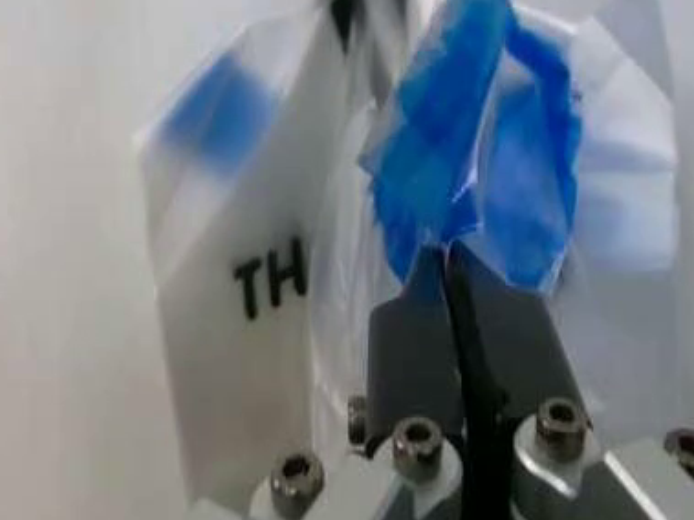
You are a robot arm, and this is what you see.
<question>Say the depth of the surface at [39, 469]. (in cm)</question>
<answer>58.9 centimetres</answer>
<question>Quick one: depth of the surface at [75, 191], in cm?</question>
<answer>52.5 centimetres</answer>
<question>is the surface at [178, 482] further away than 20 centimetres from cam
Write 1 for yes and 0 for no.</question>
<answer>1</answer>
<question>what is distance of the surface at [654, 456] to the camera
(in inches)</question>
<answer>3.0 inches</answer>
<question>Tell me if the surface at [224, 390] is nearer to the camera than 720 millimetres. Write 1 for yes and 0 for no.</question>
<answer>1</answer>
